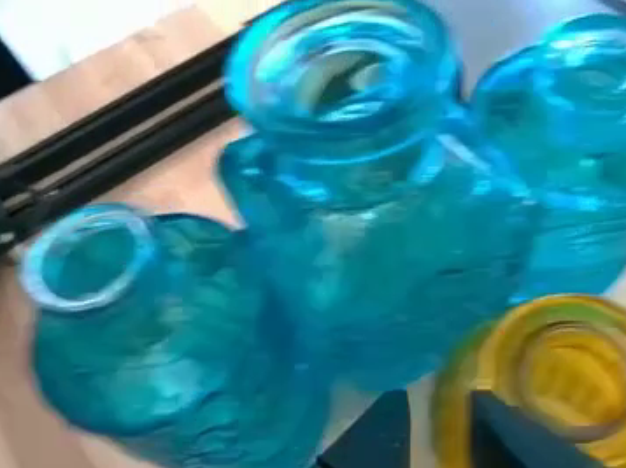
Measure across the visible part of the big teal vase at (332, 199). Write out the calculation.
Actual size ≈ 6.2 cm
Endpoints: (250, 239), (476, 130)
Size in pixels = √((476 − 250)² + (239 − 130)²) = 251 px
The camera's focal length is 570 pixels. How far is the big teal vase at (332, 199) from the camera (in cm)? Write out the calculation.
Distance from the camera = focal length × actual size ÷ size in pixels = 570 × 6.2 ÷ 251 = 14.1 cm
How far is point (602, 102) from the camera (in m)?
0.147
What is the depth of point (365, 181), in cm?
12.2
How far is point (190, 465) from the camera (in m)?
0.161
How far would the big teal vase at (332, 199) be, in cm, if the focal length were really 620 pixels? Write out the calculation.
Distance from the camera = focal length × actual size ÷ size in pixels = 620 × 6.2 ÷ 251 = 15.3 cm
